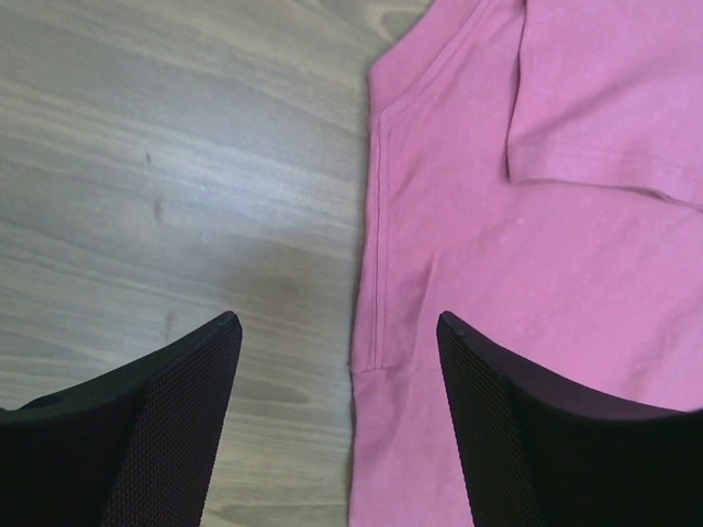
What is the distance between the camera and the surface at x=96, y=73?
around 20.8 cm
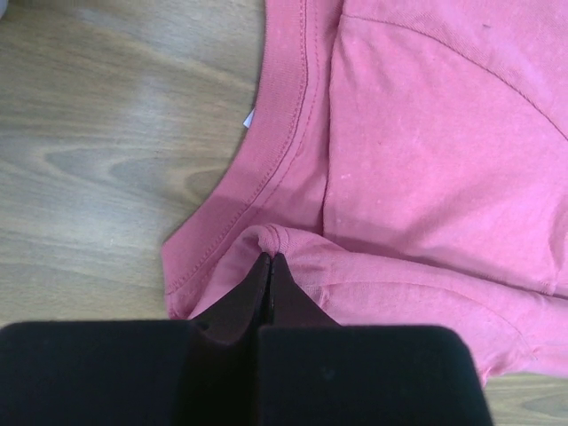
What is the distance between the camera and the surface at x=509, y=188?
around 22.5 cm
